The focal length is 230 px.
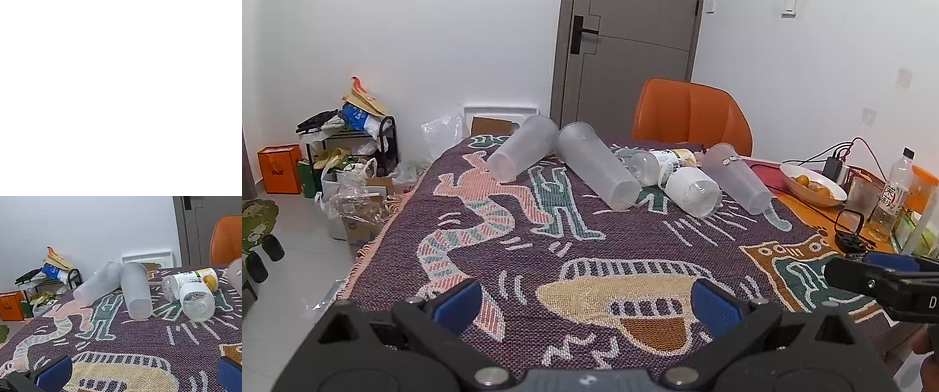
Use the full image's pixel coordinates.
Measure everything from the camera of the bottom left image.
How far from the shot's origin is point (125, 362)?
1.188ft

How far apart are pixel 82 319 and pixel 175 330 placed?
0.233 m

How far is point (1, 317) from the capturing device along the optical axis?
8.816ft

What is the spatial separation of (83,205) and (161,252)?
83.8 cm

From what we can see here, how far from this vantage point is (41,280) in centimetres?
219.8

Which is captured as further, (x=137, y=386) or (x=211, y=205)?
(x=211, y=205)

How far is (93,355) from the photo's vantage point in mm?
401

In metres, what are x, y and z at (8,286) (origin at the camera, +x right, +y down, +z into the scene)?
(-1.393, -0.108, 2.573)

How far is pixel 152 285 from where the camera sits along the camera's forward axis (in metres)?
0.660

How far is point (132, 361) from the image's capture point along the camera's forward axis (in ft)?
1.183

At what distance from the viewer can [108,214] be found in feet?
6.444

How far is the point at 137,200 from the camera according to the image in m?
1.853

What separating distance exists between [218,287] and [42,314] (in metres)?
0.506

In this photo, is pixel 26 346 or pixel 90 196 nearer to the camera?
pixel 26 346

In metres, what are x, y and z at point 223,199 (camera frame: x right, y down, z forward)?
(0.834, -0.803, 1.633)

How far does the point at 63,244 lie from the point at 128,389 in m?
2.072

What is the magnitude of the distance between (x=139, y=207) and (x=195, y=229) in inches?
20.33

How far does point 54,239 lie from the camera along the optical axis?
2.191 m

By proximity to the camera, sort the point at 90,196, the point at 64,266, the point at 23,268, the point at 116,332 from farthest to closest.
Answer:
the point at 23,268 → the point at 64,266 → the point at 90,196 → the point at 116,332

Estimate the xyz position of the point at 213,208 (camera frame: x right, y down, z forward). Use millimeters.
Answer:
(760, -722, 1689)

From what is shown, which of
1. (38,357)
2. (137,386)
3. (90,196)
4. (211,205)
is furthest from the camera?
(90,196)

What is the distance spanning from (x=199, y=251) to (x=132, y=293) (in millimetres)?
1546
